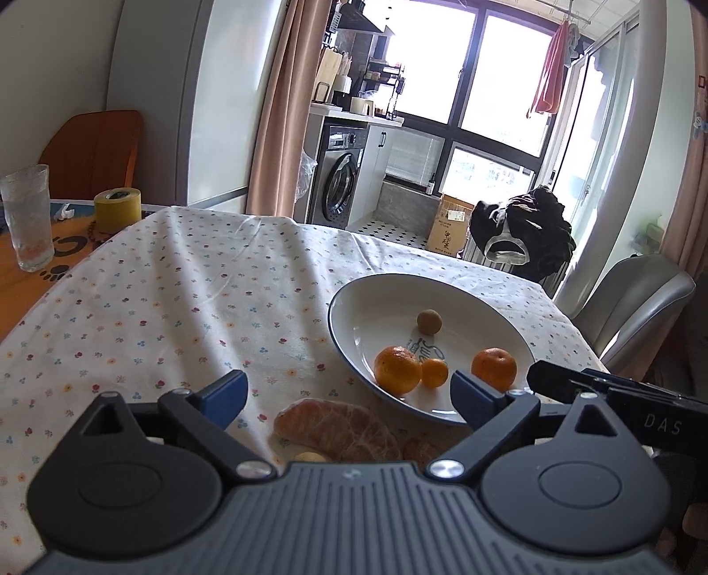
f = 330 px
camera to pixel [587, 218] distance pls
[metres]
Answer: 1.234 m or so.
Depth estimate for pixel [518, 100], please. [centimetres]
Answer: Approximately 207.1 cm.
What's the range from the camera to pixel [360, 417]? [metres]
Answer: I'd estimate 0.218 m.
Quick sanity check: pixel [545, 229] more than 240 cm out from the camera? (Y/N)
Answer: N
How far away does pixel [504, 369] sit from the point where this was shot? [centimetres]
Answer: Roughly 26.7 cm from the viewpoint.
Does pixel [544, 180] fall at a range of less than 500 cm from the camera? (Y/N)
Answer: Y
